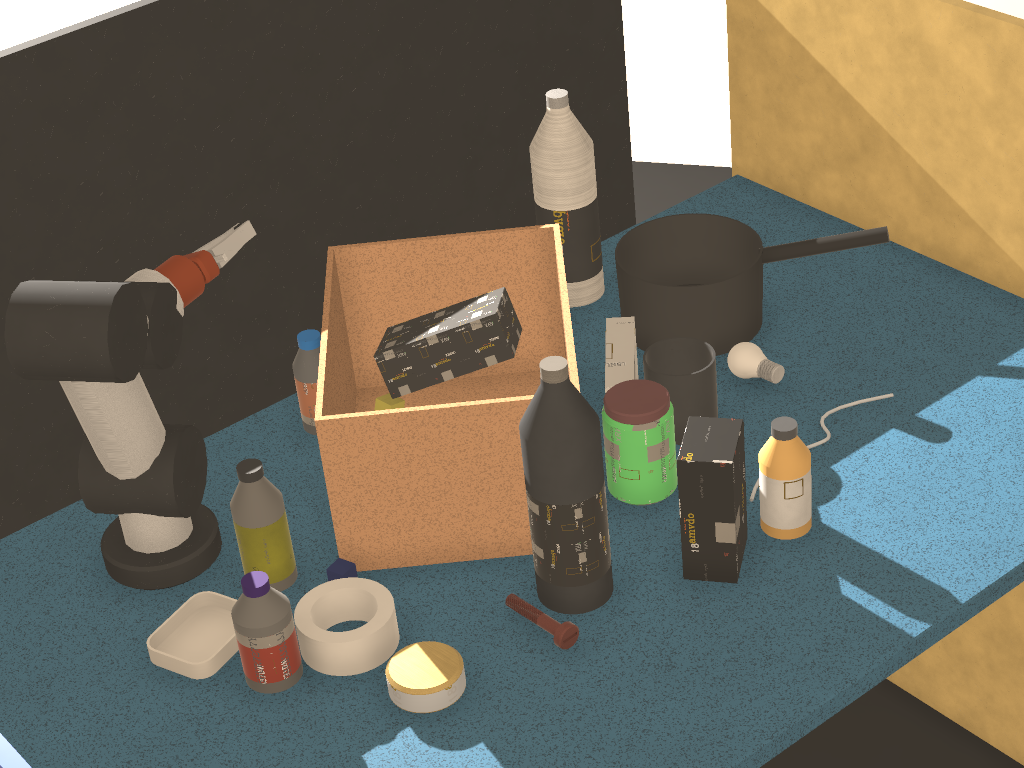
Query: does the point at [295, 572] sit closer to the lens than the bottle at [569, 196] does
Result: Yes
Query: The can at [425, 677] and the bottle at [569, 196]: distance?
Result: ~0.83 m
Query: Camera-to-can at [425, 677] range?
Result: 2.11 m, roughly.
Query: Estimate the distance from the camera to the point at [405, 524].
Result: About 2.30 m from the camera.
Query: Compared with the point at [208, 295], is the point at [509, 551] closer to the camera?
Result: Yes
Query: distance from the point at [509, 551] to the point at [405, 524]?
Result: My estimate is 0.13 m.
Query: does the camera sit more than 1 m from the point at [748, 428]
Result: Yes
